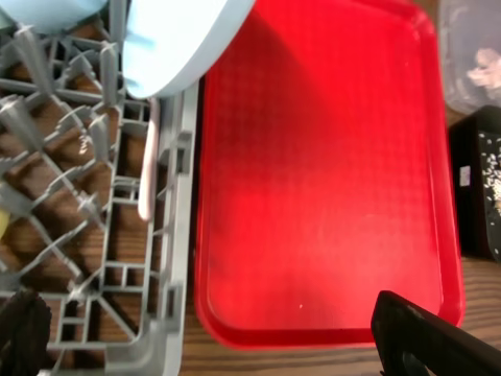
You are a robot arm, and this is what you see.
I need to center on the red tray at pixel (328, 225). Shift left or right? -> right
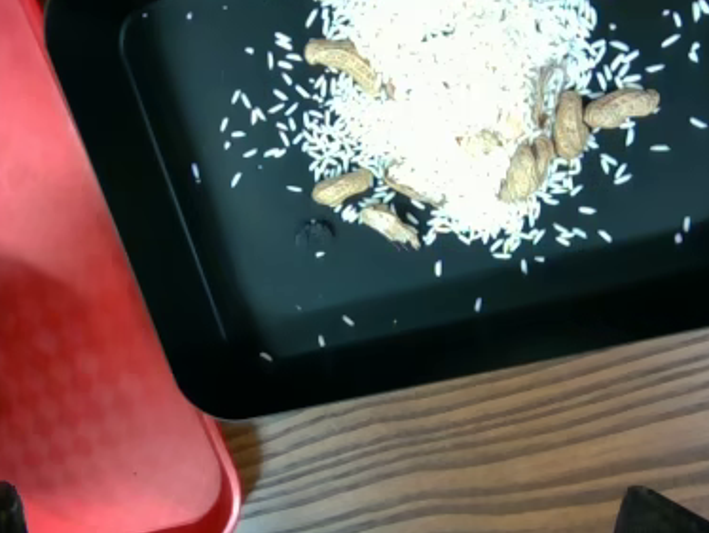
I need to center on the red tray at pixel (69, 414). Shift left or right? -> left
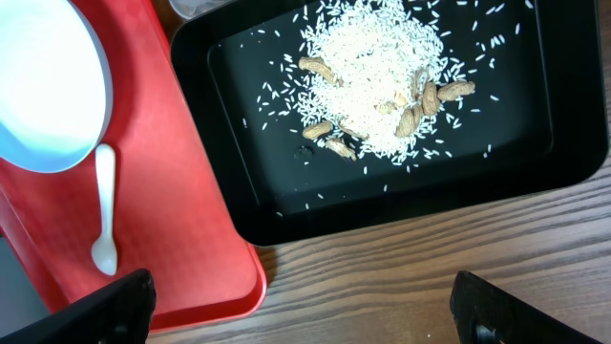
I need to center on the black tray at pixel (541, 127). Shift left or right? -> right
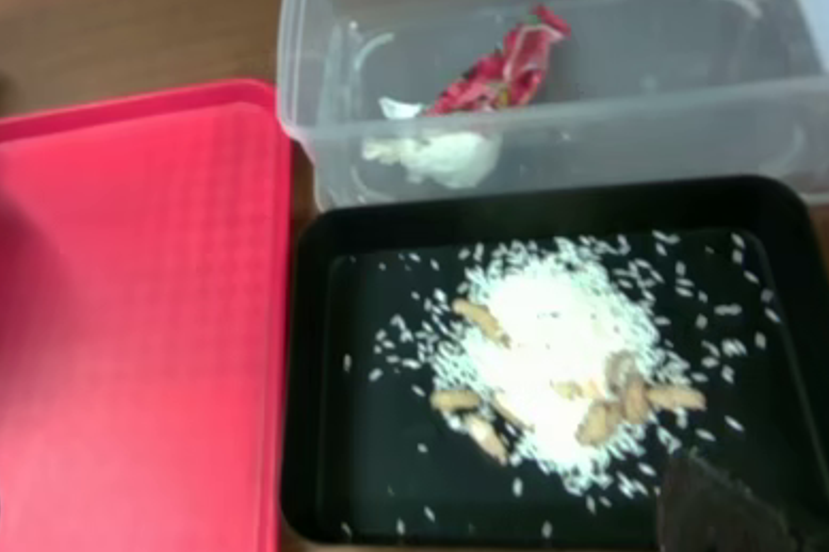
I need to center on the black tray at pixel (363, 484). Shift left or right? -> right
